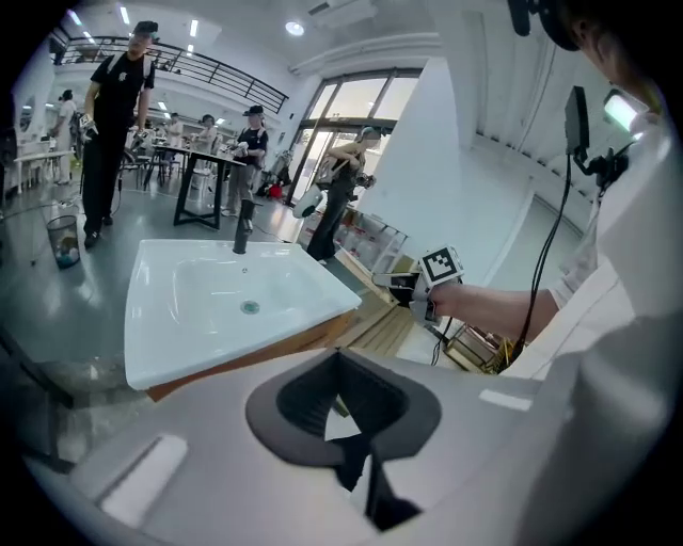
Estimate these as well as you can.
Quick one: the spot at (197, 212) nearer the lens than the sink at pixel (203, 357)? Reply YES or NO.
NO
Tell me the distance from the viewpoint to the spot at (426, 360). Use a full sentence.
Along the camera's viewing axis, the spot at (426, 360) is 1.52 metres out.
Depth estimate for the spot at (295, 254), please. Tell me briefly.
The depth at the spot at (295, 254) is 0.65 metres.
